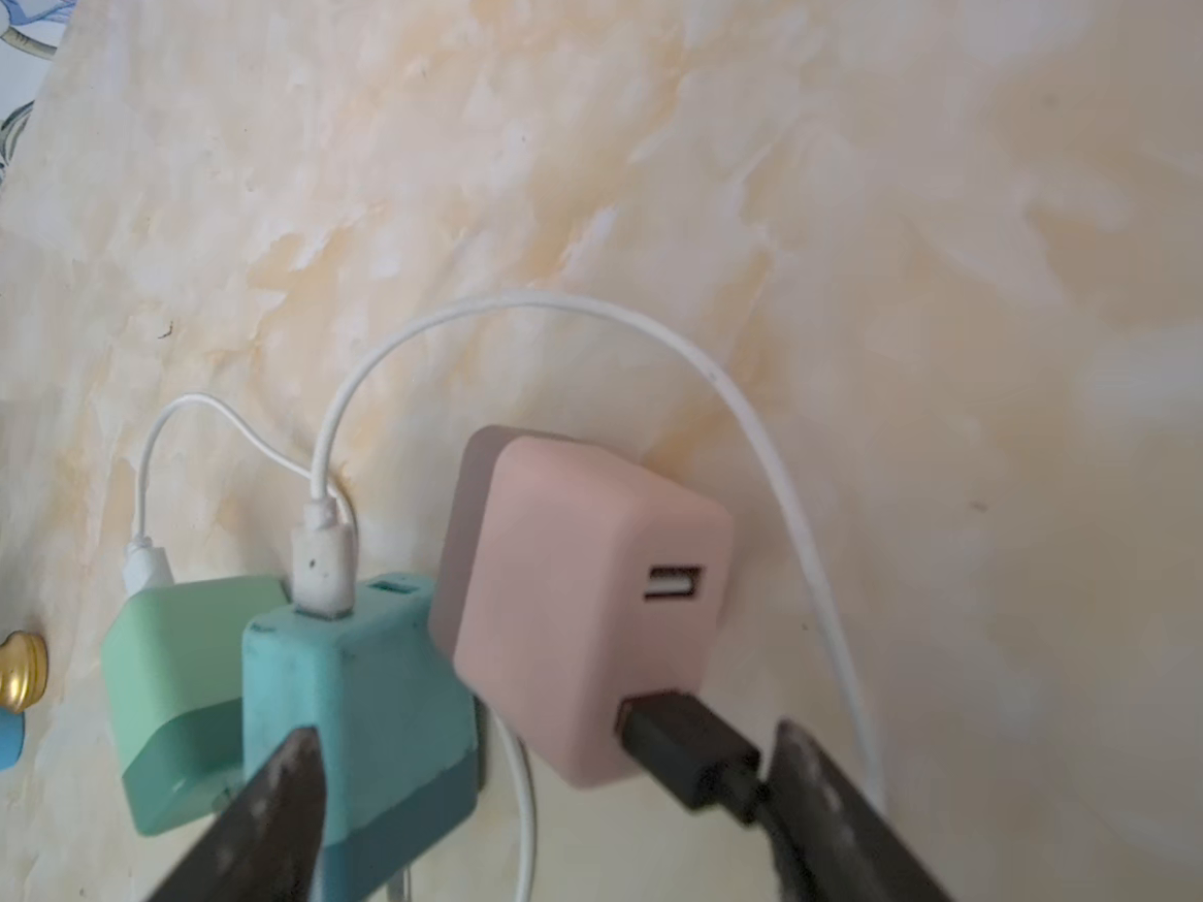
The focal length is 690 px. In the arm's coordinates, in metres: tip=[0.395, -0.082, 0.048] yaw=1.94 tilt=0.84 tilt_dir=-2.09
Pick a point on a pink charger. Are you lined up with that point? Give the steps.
Pink charger: pixel (587, 605)
Going straight down, the gripper lands at: (558, 771)
Error right in the picture ~ 0.005 m
Error up in the picture ~ 0.022 m
Picture right, in the arm's axes = (cos(yaw), sin(yaw)) = (cos(1.94), sin(1.94)) = (-0.361, 0.933)
Picture up, in the arm's axes = (-sin(yaw), cos(yaw)) = (-0.933, -0.361)
Move = error right * picture right + error up * picture up = 0.005 * (-0.361, 0.933) + 0.022 * (-0.933, -0.361) = (-0.022, -0.003) m
Target = tip + move = (0.395, -0.082) + (-0.022, -0.003) = (0.373, -0.085) m
Distance to move = sqrt((-0.022)**2 + (-0.003)**2) = 0.022 m
Lined up (within 0.02 m)? 0.022 >= 0.02, so no
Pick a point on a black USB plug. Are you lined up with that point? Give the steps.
Black USB plug: pixel (688, 741)
Going straight down, the gripper lands at: (558, 771)
Error right in the picture ~ 0.020 m
Error up in the picture ~ 0.006 m
Picture right, in the arm's axes = (cos(yaw), sin(yaw)) = (cos(1.94), sin(1.94)) = (-0.361, 0.933)
Picture up, in the arm's axes = (-sin(yaw), cos(yaw)) = (-0.933, -0.361)
Move = error right * picture right + error up * picture up = 0.020 * (-0.361, 0.933) + 0.006 * (-0.933, -0.361) = (-0.013, 0.016) m
Target = tip + move = (0.395, -0.082) + (-0.013, 0.016) = (0.382, -0.066) m
Distance to move = sqrt((-0.013)**2 + 0.016**2) = 0.021 m
Lined up (within 0.02 m)? 0.021 >= 0.02, so no
